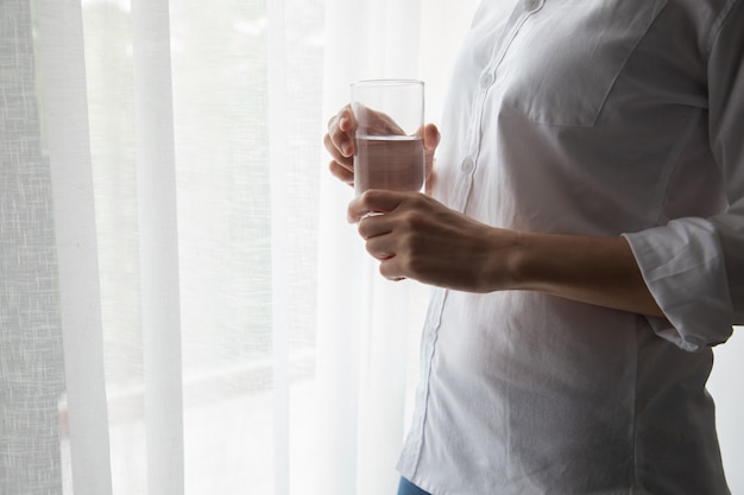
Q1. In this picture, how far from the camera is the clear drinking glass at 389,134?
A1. around 93.4cm

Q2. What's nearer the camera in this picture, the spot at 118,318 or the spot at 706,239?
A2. the spot at 706,239

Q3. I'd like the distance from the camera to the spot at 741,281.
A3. around 84.2cm

